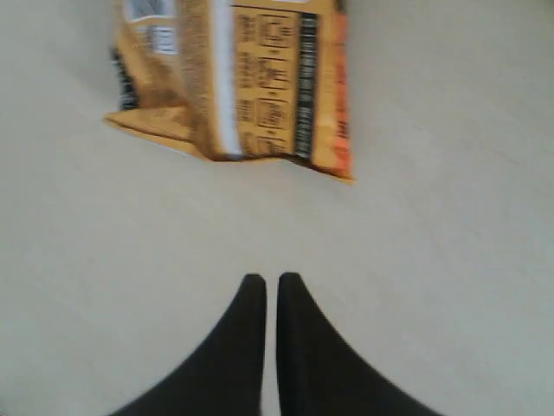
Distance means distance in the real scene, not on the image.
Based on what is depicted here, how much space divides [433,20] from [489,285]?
0.156 m

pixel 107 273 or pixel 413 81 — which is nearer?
pixel 413 81

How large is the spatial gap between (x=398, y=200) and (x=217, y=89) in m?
0.124

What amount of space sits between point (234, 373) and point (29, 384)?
1.037 feet

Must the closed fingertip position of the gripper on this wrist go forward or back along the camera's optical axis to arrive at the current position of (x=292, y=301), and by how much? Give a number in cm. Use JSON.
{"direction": "back", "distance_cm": 2.2}

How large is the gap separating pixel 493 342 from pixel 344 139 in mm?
143

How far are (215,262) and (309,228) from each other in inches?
2.61

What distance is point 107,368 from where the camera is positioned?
0.977 ft

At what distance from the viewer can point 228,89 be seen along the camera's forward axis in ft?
0.764

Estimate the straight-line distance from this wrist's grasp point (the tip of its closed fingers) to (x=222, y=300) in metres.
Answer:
0.168

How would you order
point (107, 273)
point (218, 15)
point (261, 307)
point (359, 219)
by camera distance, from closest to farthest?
point (261, 307) < point (218, 15) < point (359, 219) < point (107, 273)

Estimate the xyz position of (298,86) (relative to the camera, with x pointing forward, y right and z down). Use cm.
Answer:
(22.6, 1.2, -5.5)

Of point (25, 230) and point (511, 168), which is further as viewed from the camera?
point (25, 230)

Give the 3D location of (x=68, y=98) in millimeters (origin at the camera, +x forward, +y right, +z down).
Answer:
(303, -145, -64)

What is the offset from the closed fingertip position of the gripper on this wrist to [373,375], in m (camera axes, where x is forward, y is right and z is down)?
(-0.049, 0.017, -0.001)

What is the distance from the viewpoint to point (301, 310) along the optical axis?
9.4 cm

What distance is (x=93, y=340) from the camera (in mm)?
300

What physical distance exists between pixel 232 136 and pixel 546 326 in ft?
0.667

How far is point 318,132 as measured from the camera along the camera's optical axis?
0.229m

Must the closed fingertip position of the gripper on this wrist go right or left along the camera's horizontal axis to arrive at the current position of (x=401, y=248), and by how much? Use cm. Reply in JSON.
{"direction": "right", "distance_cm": 7.5}

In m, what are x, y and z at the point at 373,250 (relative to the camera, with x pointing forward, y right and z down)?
(0.258, 0.059, 0.037)

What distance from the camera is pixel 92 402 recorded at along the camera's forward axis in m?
0.300

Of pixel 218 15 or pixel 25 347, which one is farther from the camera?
pixel 25 347

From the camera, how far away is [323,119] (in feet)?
0.749

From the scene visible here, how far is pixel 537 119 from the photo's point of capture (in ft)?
0.786

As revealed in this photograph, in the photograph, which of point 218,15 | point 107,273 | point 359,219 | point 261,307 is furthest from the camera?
point 107,273

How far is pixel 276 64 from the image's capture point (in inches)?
8.87
